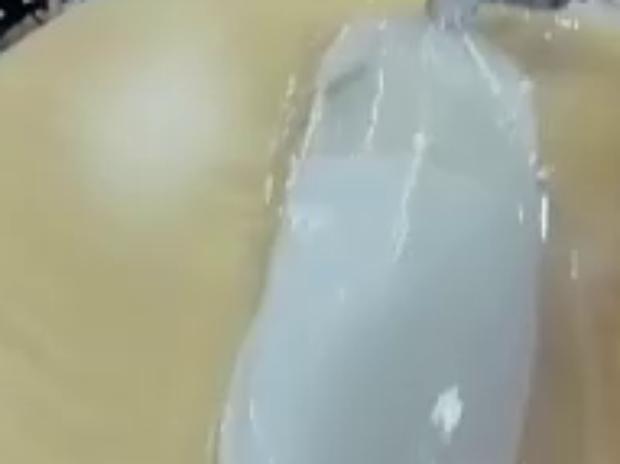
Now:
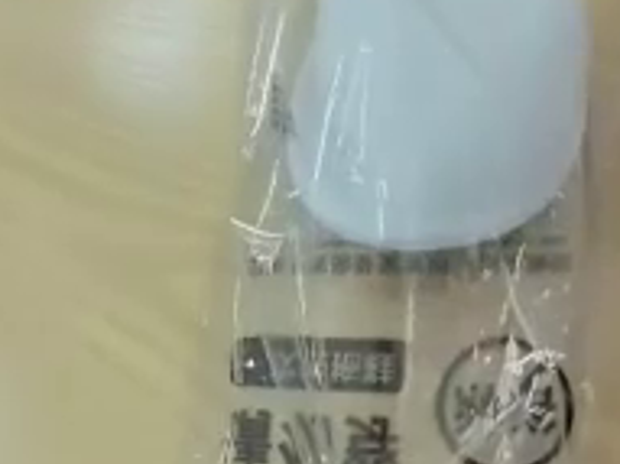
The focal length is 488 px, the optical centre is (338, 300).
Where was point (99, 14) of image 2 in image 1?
[75, 162]
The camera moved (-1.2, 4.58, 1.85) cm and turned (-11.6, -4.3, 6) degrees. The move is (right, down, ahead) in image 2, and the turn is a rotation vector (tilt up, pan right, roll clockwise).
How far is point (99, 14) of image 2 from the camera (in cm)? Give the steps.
Same point in image 1: (75, 162)
Lens distortion: too large to triangulate
Depth by eye ≈ 25.2 cm
